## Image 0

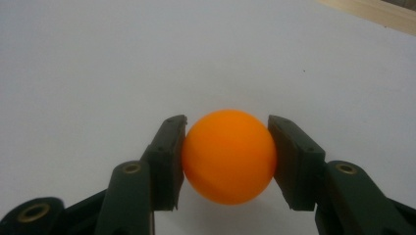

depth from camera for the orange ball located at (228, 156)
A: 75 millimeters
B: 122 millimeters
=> A
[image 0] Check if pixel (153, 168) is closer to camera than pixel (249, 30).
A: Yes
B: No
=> A
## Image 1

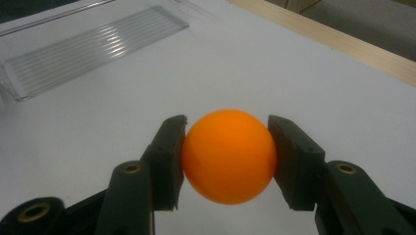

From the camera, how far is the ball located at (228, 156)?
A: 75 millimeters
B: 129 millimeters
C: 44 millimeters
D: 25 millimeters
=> A
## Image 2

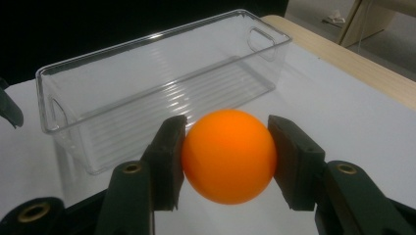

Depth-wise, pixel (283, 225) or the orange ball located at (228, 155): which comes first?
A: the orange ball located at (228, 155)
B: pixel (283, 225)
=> A
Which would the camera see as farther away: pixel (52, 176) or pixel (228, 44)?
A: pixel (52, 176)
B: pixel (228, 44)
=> B
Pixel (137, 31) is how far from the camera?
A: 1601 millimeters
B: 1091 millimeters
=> B
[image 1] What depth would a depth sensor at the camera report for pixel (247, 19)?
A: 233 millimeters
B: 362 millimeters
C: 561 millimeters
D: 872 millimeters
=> B
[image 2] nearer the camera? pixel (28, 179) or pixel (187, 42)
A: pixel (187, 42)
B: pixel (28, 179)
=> B
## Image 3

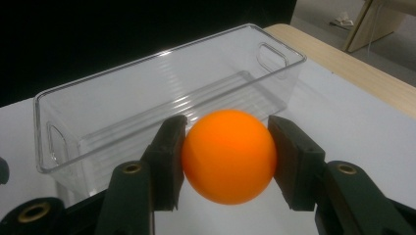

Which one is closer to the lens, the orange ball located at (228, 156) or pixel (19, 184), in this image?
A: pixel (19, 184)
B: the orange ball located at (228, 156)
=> B
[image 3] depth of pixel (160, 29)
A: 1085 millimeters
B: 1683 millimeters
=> A
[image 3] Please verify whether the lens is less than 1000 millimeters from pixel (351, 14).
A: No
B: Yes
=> A
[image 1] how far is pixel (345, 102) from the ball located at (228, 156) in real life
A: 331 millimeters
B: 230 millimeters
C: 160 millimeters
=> B
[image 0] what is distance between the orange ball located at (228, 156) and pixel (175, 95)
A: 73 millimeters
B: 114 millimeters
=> B
